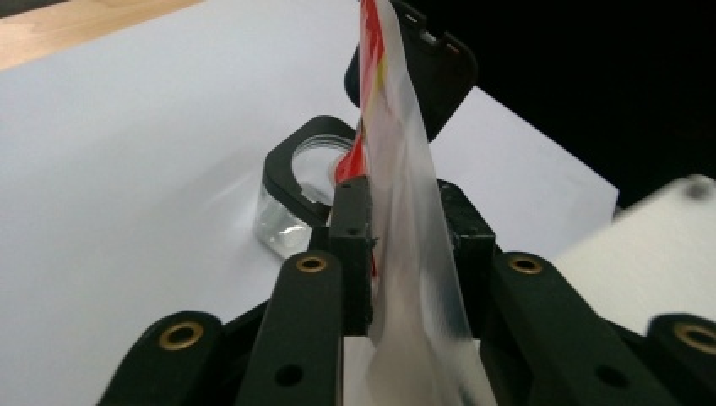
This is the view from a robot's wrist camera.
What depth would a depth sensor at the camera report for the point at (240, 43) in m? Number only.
0.376
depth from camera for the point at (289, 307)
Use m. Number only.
0.065
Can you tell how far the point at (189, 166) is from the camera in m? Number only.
0.288
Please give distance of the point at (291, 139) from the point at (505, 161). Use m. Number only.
0.276
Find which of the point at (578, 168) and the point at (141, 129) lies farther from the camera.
point at (578, 168)
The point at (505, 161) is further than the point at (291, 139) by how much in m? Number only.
0.181
